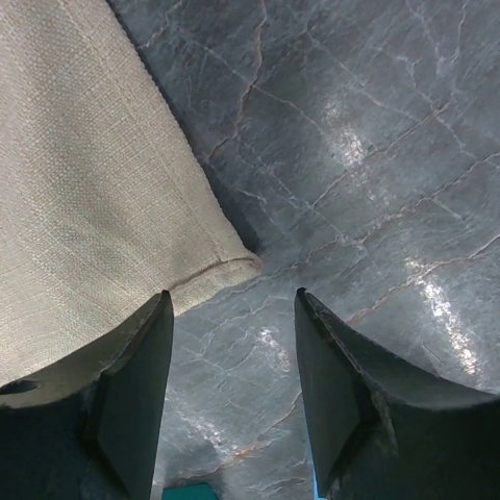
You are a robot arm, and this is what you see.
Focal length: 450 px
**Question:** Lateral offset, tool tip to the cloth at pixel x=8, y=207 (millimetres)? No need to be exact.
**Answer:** 71 millimeters left

